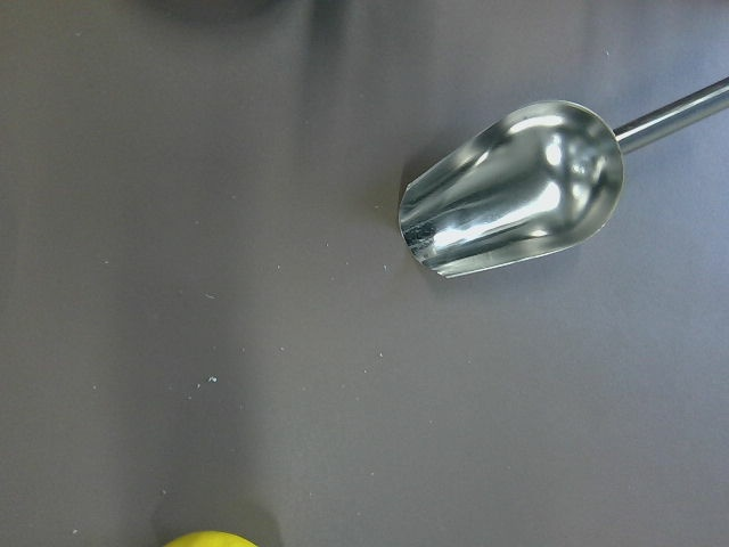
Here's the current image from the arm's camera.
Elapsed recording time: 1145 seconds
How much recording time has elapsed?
The elapsed recording time is 1145 seconds.
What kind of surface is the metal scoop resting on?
The metal scoop is resting on a plain grey surface.
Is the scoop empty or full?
The scoop is empty.
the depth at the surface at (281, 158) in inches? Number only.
14.4
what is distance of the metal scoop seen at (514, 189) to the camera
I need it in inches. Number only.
13.9
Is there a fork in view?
No, there is no fork in view.
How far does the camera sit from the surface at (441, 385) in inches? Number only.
15.2
